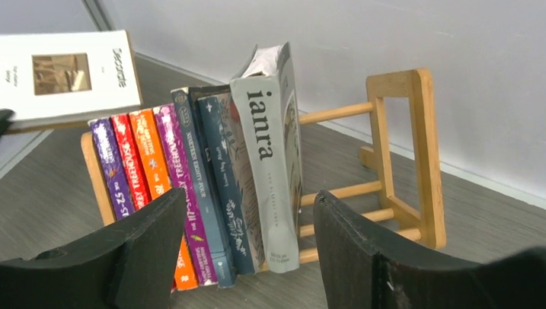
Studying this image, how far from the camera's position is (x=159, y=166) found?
323 mm

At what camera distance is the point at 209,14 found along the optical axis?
0.584 m

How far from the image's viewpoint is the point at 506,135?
475mm

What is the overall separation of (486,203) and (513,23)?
0.266 metres

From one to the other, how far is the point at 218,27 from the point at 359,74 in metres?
0.267

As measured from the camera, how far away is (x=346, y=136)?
59.9 centimetres

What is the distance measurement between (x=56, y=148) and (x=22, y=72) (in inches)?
7.95

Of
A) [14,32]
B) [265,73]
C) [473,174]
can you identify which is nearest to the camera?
[265,73]

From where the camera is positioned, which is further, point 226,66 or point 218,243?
point 226,66

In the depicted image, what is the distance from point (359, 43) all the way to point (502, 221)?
334 millimetres

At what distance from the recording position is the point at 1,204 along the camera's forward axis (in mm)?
549

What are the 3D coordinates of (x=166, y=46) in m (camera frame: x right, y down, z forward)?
(-0.238, -0.240, 0.720)

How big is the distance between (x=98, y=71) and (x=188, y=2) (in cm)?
21.2

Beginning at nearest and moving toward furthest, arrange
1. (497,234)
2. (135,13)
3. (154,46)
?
(497,234) → (135,13) → (154,46)

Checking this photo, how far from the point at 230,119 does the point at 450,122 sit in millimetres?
350

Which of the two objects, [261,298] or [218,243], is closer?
[218,243]

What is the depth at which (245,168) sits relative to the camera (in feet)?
1.180

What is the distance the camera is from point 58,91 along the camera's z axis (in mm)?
456

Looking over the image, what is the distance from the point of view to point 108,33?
1.749 feet

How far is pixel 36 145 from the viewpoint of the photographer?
62.1cm

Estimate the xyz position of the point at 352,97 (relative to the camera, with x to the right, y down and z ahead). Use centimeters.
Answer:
(13.4, -9.6, 56.5)

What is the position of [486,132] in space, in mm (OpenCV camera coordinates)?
(306, -31, 488)
